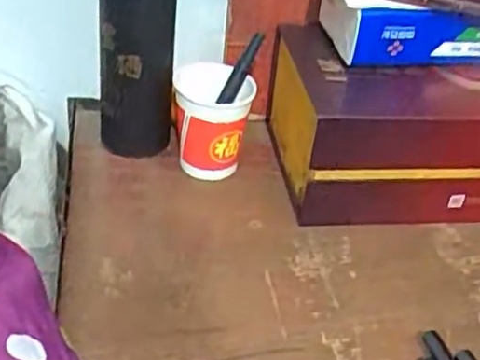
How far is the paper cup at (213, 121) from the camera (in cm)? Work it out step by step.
Opposite edges: (214, 62), (214, 180)
Real size ≈ 10.6 cm
Apparent size = 180 − 62 = 118 px
Focal length ≈ 690 px
Depth = focal length × real size ÷ apparent size = 690 × 10.6 ÷ 118 = 62.0 cm
